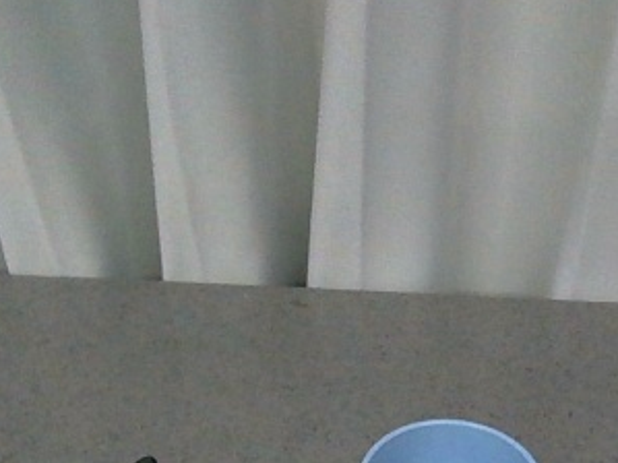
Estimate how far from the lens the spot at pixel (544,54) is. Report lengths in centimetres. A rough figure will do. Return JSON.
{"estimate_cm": 57}
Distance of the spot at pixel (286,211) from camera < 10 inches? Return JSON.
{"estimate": false}
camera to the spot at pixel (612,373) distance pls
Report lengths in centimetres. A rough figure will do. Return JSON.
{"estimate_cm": 56}
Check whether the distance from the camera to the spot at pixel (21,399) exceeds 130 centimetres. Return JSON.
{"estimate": false}
